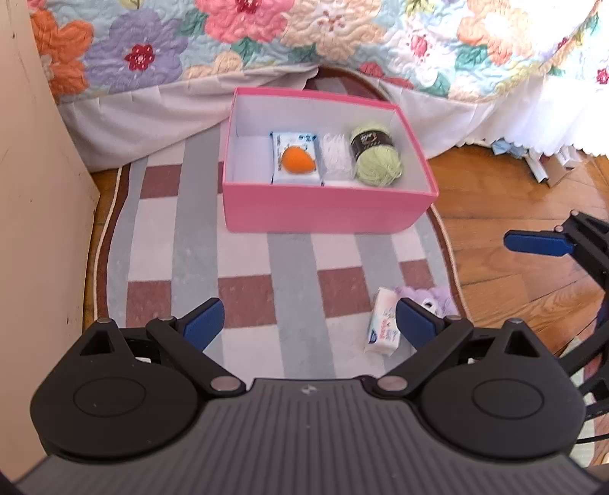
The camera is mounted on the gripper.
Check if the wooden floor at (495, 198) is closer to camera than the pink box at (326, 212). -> No
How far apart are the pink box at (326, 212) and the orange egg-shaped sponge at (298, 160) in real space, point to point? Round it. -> ~10 cm
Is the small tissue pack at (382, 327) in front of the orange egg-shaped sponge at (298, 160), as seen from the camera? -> Yes
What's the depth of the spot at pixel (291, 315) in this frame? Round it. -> ~35 cm
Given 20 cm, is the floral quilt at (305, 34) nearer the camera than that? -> No
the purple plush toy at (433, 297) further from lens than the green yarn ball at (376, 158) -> No
